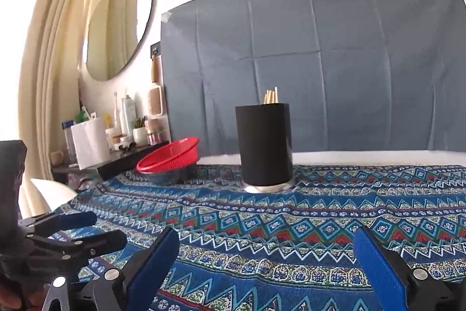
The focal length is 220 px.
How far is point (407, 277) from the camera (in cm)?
6.1
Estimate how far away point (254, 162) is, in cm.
40.9
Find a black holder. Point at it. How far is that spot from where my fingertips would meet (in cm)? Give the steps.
Where the fingertips would meet: at (265, 227), depth ≈ 12.9 cm
Black holder: at (262, 126), depth ≈ 38.5 cm
Ahead = object depth - fingertip depth = 38.5 - 12.9 = 25.6 cm
Right of the fingertips ≈ -0.2 cm
Down from the fingertips ≈ -11.1 cm
Straight-line distance = √(ahead² + right² + down²) = √(25.6² + (-0.2)² + (-11.1)²) = 27.9 cm
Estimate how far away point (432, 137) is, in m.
0.53
